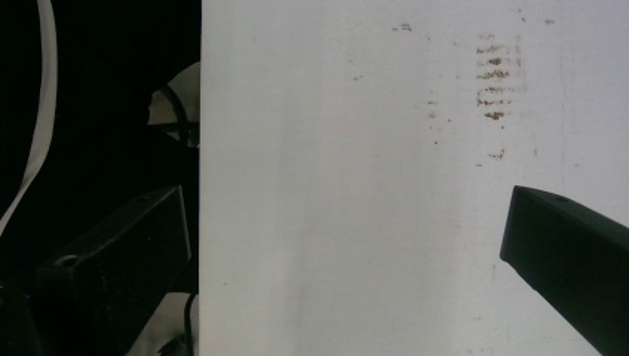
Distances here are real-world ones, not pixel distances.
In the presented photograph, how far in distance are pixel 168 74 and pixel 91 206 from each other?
0.196 metres

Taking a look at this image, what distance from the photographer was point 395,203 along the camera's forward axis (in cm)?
25.8

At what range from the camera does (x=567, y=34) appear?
27.3 cm

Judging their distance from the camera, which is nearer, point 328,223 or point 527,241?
point 527,241

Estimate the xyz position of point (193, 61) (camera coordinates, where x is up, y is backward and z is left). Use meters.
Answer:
(0.159, -0.439, 0.164)

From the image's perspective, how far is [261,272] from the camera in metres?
0.248

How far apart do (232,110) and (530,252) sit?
0.702ft

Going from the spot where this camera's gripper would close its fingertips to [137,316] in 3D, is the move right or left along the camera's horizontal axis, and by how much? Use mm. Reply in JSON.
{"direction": "left", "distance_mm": 48}

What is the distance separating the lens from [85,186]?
0.315 m

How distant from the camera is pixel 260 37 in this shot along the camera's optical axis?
0.249 m

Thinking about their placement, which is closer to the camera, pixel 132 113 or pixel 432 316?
pixel 432 316

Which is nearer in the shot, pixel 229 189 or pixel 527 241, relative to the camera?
pixel 527 241

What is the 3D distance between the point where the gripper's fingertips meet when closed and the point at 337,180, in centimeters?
14.2

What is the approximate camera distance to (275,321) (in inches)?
9.77

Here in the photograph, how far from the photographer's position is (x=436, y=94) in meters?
0.262

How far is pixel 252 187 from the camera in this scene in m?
0.248

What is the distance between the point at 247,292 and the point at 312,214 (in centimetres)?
7.8

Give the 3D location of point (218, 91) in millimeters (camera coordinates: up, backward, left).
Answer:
(66, -246, 73)

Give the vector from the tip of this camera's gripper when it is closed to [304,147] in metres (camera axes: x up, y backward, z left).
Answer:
(0.030, -0.139, 0.016)

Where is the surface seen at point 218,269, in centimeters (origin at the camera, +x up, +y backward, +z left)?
(-7.0, -24.5, 7.2)

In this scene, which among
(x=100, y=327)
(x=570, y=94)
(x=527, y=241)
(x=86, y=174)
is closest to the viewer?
(x=100, y=327)

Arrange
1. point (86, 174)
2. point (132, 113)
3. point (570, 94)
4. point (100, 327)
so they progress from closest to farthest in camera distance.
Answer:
point (100, 327) < point (570, 94) < point (86, 174) < point (132, 113)

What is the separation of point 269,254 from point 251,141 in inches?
3.46

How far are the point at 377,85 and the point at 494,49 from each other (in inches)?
4.15

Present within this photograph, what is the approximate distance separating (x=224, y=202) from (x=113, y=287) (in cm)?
18.5

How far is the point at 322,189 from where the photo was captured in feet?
0.829

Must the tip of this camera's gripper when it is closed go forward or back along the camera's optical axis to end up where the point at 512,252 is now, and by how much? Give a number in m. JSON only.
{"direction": "back", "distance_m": 0.021}
